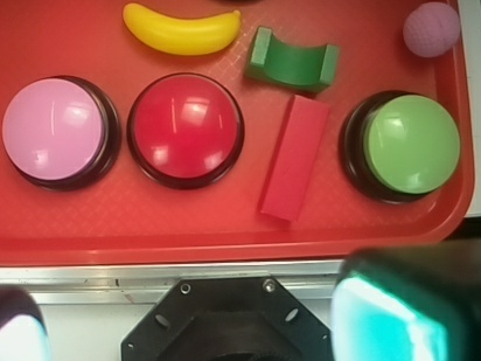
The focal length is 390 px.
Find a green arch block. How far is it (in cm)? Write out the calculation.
Location: (293, 60)
Edges: (251, 51), (336, 73)
Apparent size = sqrt((336 - 251)^2 + (73 - 51)^2) = 88 px
Actual size ≈ 6.4 cm
Depth = focal length * actual size / apparent size = 390 * 6.4 / 88 = 28.4 cm
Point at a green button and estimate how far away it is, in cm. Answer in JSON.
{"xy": [412, 145], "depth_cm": 26.9}
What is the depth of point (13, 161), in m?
0.281
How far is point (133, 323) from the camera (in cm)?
29.5
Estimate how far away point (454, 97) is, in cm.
29.1
